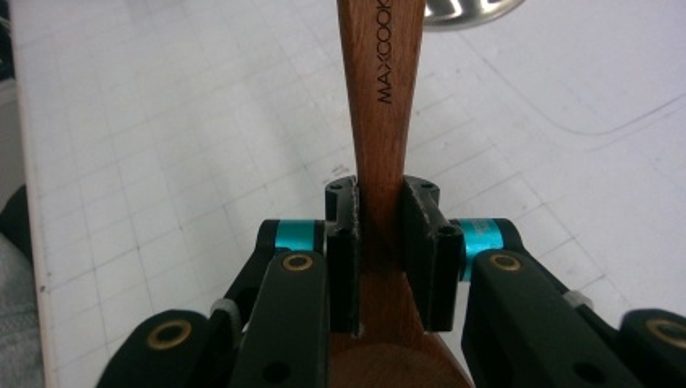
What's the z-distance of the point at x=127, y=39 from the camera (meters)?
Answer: about 0.250 m
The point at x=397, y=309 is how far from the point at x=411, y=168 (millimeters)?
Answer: about 102 mm
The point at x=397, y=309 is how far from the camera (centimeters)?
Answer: about 9.5 cm
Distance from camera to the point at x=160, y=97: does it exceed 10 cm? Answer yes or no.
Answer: yes
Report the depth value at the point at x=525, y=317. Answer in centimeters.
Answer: about 5.3 cm
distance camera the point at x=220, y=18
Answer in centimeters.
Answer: about 24.9 cm
